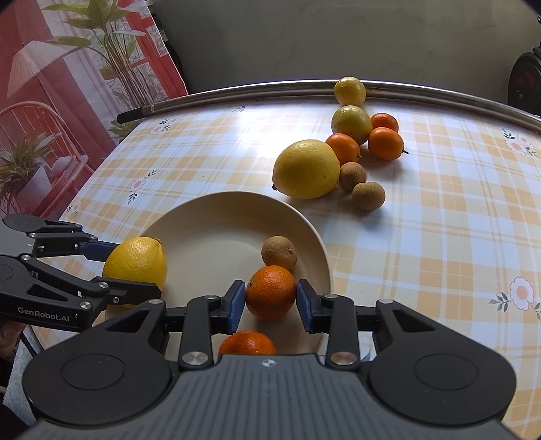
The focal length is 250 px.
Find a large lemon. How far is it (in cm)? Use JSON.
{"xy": [307, 168], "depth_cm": 20.6}
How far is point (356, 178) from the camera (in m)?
0.217
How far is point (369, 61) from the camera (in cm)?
104.5
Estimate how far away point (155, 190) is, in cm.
32.2
